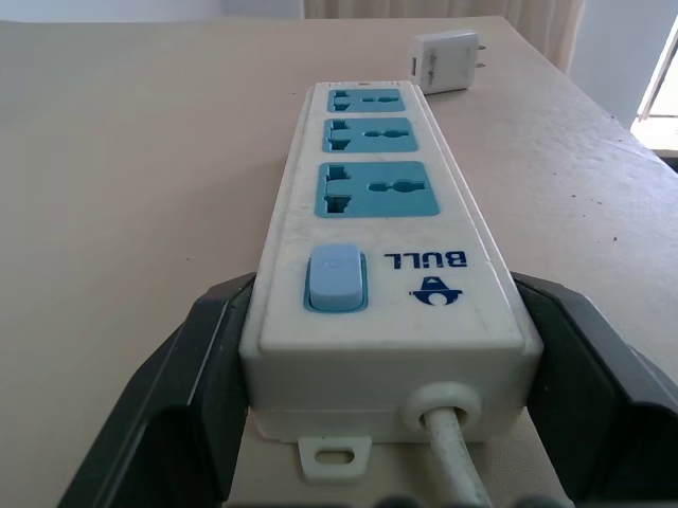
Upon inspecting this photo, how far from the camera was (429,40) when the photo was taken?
0.257 m

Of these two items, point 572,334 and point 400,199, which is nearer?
point 572,334

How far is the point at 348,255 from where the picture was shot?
0.297 feet

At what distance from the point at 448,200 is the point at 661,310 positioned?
0.250 ft

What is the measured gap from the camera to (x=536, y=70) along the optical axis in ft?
1.099

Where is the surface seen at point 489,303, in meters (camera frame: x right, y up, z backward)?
(0.030, -0.009, -0.082)

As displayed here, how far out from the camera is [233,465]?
74 mm

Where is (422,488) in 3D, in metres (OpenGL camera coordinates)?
(0.018, -0.051, -0.091)

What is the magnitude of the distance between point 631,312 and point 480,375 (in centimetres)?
7.8

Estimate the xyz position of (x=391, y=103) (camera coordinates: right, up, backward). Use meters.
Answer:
(0.023, 0.068, -0.184)

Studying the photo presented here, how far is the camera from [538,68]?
1.115 feet

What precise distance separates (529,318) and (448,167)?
0.066m

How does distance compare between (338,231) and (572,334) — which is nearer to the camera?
(572,334)

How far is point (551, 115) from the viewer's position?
25.8 cm

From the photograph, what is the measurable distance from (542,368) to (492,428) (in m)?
0.021

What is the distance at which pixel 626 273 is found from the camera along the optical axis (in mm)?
140

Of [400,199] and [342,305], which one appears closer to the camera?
[342,305]

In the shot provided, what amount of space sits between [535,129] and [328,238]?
19.5 cm

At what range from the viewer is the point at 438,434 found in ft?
0.262

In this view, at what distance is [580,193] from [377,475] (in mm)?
155

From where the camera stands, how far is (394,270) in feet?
0.299
